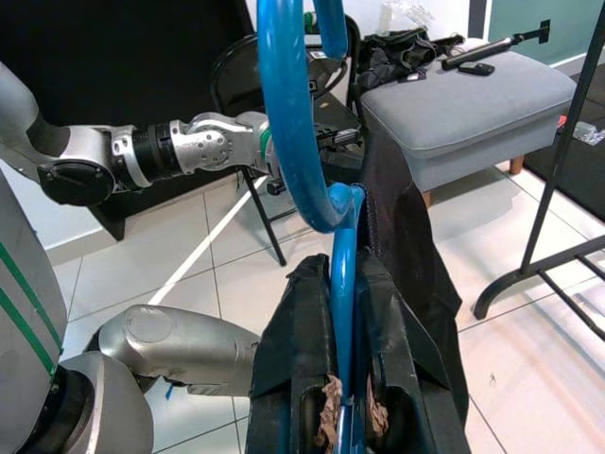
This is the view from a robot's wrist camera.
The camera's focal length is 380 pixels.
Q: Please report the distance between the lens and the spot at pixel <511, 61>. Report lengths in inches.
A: 40.3in
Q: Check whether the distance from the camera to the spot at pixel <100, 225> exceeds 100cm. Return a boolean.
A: True
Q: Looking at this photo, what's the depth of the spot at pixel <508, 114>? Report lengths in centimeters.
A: 93.3cm
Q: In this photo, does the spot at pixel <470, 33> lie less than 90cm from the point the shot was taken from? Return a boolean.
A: False
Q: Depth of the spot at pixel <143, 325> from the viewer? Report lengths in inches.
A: 15.6in
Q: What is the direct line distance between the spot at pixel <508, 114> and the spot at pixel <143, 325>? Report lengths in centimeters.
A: 93.6cm
